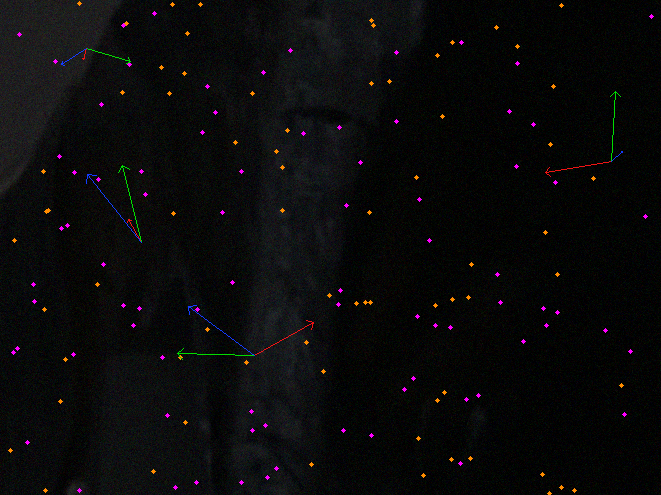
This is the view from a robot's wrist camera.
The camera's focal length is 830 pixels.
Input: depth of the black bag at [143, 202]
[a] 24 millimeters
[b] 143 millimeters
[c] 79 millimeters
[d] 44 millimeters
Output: b
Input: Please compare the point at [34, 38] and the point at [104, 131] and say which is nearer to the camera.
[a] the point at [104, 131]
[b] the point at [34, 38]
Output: a
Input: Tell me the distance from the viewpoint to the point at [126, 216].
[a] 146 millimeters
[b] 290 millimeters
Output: a
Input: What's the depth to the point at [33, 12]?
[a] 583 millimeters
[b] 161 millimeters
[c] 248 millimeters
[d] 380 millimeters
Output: a
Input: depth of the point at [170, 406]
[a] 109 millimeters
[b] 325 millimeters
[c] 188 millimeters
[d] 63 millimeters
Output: a
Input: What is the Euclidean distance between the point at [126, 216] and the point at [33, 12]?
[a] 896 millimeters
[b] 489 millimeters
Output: b
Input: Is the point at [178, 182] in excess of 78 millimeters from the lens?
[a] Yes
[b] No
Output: a
